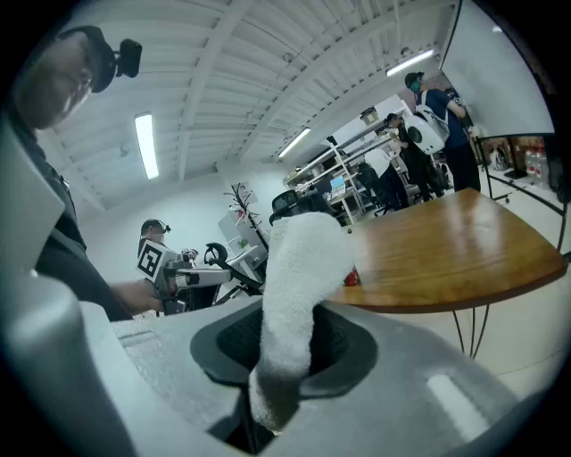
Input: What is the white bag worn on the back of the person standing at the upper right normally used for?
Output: Carrying personal belongings
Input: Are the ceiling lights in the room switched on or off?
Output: Switched on
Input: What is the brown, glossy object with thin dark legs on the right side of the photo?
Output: A table
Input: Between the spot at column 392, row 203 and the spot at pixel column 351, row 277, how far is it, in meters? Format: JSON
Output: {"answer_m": 2.49}
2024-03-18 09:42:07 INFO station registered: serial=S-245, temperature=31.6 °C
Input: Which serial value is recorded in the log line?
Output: S-245
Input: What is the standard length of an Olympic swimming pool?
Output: 50 metres
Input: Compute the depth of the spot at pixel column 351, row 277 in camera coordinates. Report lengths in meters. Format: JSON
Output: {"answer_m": 0.34}
